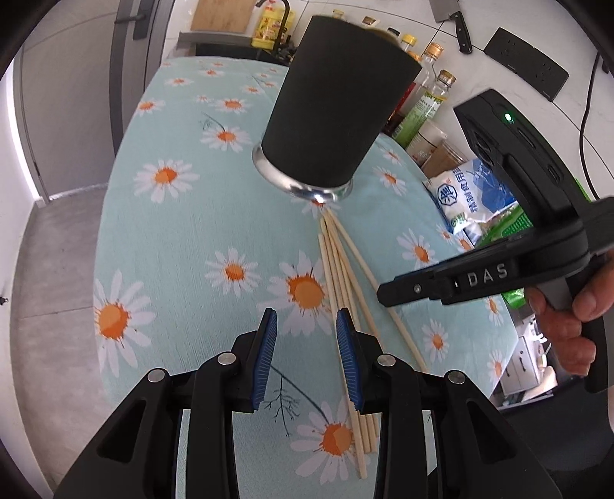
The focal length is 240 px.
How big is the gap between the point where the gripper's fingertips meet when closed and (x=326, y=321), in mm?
36

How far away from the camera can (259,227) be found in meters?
0.187

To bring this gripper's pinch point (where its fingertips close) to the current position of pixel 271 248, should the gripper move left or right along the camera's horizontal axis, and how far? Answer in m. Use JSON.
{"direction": "left", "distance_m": 0.028}

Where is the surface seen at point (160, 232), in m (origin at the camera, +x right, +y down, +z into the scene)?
(-0.109, -0.018, 0.150)

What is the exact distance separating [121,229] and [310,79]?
186 mm

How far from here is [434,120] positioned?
395mm

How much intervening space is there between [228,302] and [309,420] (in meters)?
0.091

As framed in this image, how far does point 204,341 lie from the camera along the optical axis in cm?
12.5

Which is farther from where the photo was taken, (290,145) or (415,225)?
(415,225)

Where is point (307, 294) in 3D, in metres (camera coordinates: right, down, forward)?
(-0.001, 0.027, 0.170)

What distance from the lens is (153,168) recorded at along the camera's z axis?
17.8 centimetres

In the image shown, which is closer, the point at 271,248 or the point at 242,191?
the point at 271,248

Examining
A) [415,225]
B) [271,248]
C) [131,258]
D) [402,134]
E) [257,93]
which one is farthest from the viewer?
[402,134]

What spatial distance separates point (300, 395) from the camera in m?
0.127

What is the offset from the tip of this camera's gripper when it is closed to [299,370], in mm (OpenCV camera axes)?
(-5, 36, 6)

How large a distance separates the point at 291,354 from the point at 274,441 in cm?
5.8

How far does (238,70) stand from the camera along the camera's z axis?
16.61 inches

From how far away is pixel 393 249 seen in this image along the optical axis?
0.235 metres

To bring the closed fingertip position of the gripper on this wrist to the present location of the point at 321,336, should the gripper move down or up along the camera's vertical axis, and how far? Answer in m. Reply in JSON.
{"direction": "down", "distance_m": 0.019}

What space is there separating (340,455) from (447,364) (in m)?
0.132

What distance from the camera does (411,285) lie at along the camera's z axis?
0.147 meters

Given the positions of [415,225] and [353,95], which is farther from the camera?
[415,225]

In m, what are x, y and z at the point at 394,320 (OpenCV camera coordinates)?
(0.072, 0.053, 0.184)

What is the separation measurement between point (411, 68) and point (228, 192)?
18.9cm

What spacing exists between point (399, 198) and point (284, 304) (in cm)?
22.9

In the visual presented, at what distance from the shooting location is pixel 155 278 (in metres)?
0.132

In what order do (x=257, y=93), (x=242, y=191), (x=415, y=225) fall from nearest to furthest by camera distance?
(x=242, y=191) → (x=415, y=225) → (x=257, y=93)
